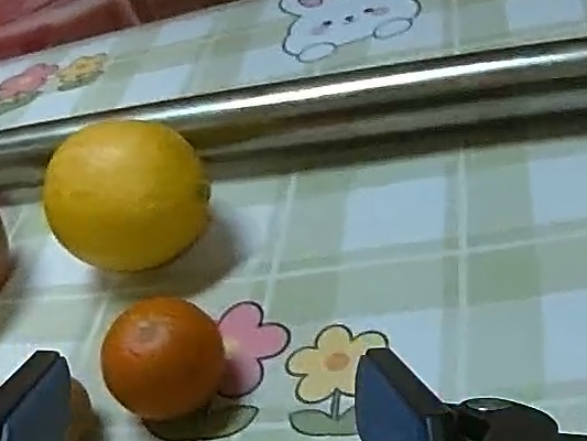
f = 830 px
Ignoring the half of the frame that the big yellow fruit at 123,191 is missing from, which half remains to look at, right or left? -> left
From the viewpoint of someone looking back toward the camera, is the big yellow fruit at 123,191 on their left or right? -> right
